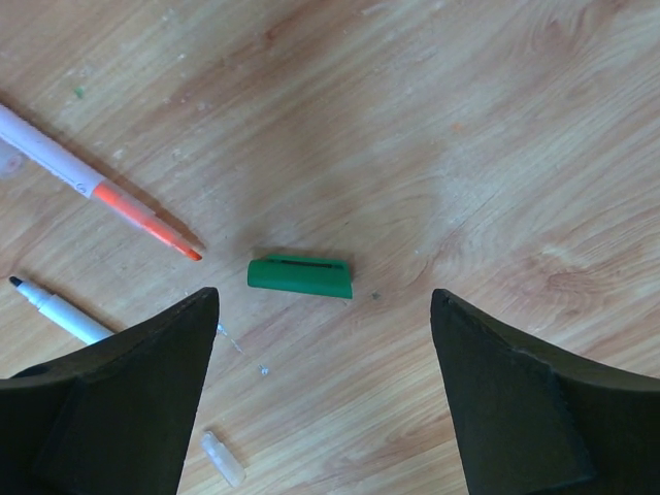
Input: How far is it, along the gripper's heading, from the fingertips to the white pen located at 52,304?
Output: 0.008 meters
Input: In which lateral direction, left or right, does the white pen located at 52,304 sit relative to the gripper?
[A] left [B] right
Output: A
